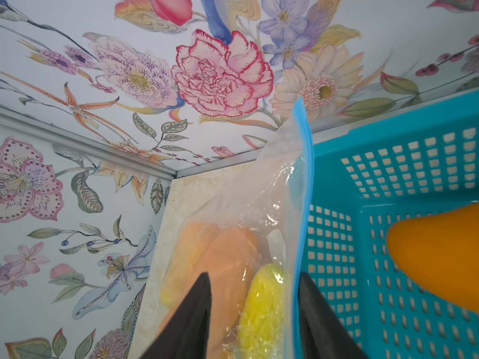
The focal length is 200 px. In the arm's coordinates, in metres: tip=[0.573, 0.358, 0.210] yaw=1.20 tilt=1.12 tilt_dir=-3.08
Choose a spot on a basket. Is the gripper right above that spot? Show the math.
Basket: pixel (464, 150)
Where the gripper would land: (368, 288)
Offset right in the picture ≈ 0.104 m
Offset up in the picture ≈ 0.085 m
Picture right, in the arm's axes = (cos(yaw), sin(yaw)) = (cos(1.20), sin(1.20)) = (0.362, 0.932)
Picture up, in the arm's axes = (-sin(yaw), cos(yaw)) = (-0.932, 0.362)
Move = offset right × picture right + offset up × picture up = 0.104 × (0.362, 0.932) + 0.085 × (-0.932, 0.362) = (-0.042, 0.128) m
New position = tip + move = (0.573, 0.358) + (-0.042, 0.128) = (0.531, 0.486) m
Length of the move = √((-0.042)² + 0.128²) = 0.135 m
Lined up (within 0.02 m)? 0.135 ≥ 0.02, so no
